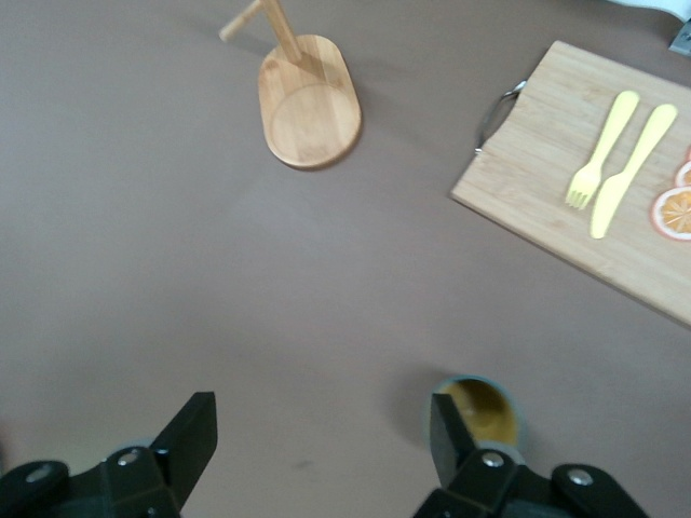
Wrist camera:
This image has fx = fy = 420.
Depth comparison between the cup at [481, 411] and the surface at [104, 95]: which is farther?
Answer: the surface at [104, 95]
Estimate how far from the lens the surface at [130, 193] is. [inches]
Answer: ~24.8 inches
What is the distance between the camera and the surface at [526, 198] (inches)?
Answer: ~18.9 inches
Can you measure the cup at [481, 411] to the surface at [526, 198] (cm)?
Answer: ~24.4 centimetres
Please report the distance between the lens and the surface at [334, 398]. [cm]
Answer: ~48.7 centimetres
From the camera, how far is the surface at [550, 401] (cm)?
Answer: ~43.7 centimetres
